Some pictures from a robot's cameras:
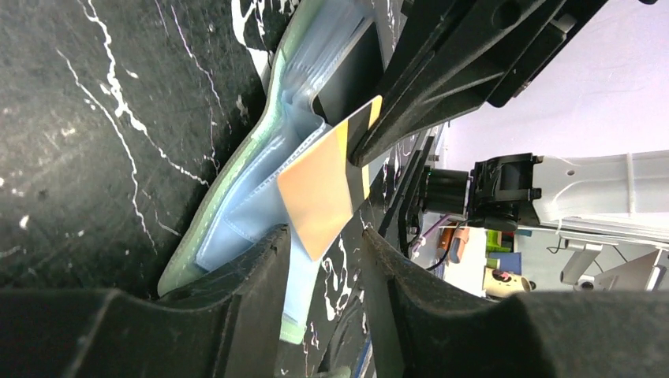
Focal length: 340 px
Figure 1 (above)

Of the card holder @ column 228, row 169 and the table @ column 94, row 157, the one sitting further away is the card holder.
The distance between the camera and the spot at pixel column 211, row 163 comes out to 11.4 centimetres.
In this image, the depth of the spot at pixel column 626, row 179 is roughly 33.7 centimetres.
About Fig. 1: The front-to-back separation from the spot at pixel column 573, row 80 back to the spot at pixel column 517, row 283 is 227.4 centimetres.
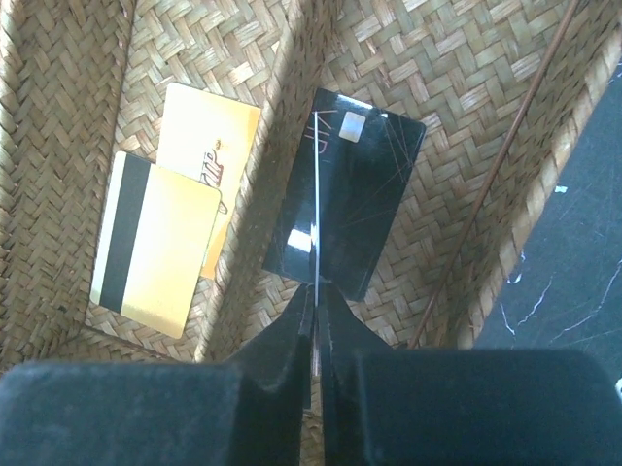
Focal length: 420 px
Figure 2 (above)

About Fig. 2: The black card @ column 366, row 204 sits 18.3 centimetres from the camera.
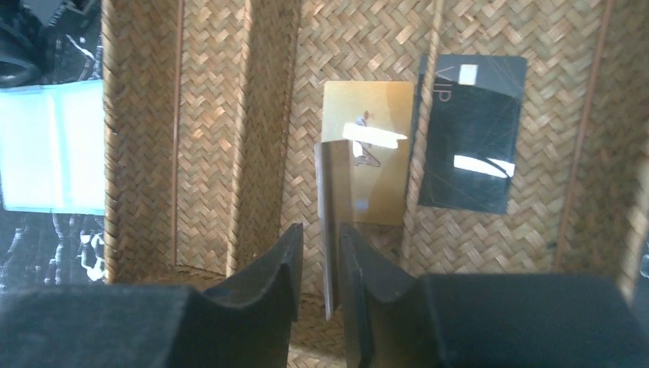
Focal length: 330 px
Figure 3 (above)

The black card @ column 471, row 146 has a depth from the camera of 18.6 centimetres.
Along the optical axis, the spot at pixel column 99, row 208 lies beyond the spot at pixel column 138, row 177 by 5.5 centimetres.
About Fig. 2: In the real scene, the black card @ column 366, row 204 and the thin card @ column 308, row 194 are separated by 2.6 centimetres, point to point.
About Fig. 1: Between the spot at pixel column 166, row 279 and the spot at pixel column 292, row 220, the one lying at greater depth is the spot at pixel column 292, row 220.
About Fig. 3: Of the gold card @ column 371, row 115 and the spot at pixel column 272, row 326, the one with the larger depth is the gold card @ column 371, row 115.
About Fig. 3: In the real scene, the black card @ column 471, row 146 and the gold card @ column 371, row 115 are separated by 5.9 centimetres, point to point.
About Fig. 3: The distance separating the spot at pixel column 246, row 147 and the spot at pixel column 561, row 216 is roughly 17.2 centimetres.
